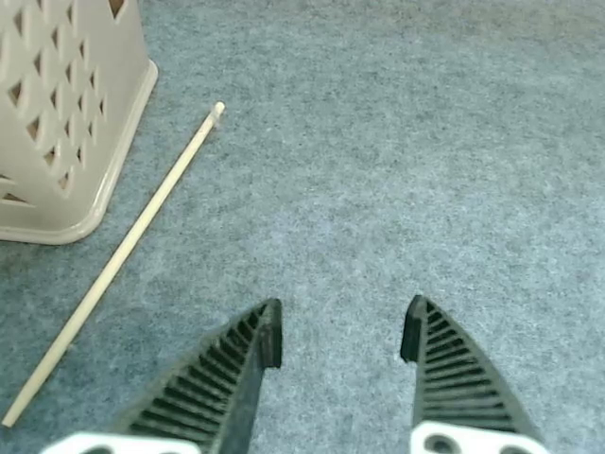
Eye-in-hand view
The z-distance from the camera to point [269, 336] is 112 mm.
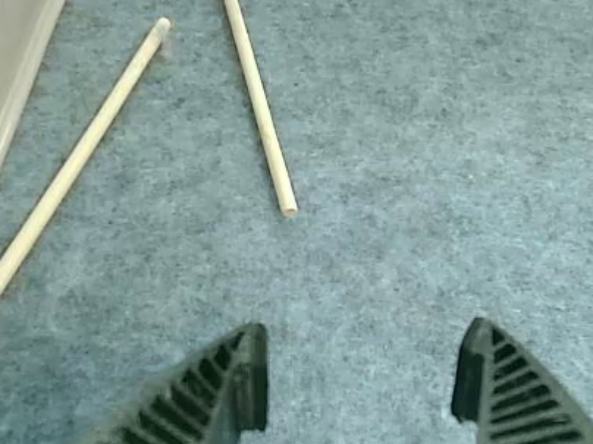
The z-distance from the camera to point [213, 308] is 202 mm.
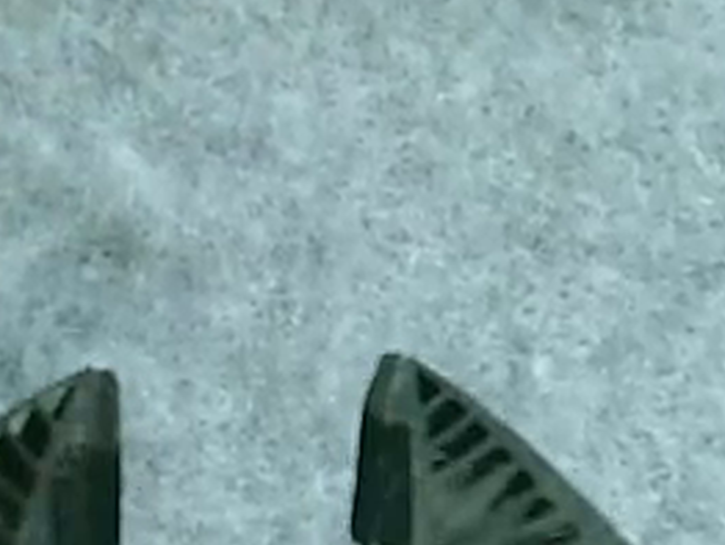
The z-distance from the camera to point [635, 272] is 200 mm.
